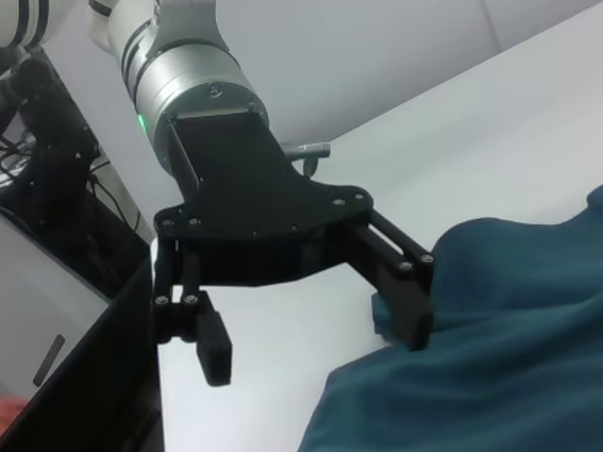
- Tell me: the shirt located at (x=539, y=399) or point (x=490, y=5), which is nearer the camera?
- Looks like the shirt located at (x=539, y=399).
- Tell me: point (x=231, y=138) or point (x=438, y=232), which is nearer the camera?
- Looks like point (x=231, y=138).
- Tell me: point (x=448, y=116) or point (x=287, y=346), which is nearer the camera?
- Looks like point (x=287, y=346).
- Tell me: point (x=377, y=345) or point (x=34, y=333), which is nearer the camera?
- Looks like point (x=377, y=345).
